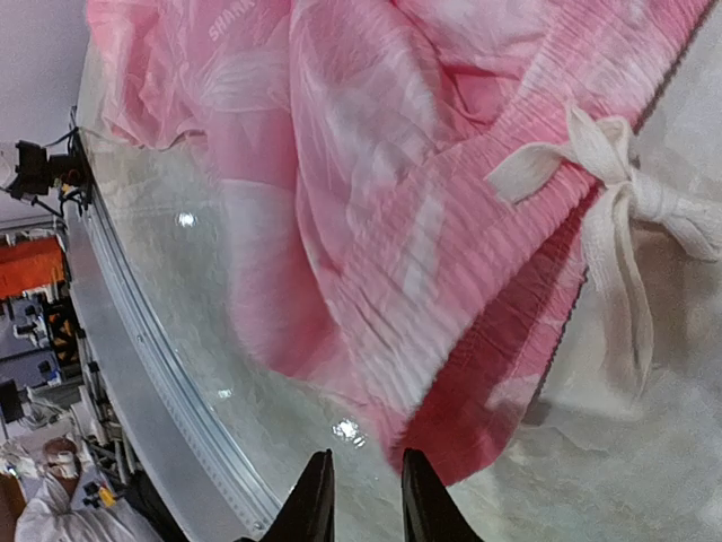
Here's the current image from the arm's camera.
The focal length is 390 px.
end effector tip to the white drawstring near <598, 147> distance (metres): 0.116
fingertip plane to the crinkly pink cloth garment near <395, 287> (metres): 0.054
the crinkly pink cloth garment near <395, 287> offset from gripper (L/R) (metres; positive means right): 0.010
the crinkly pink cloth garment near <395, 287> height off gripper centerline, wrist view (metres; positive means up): 0.027
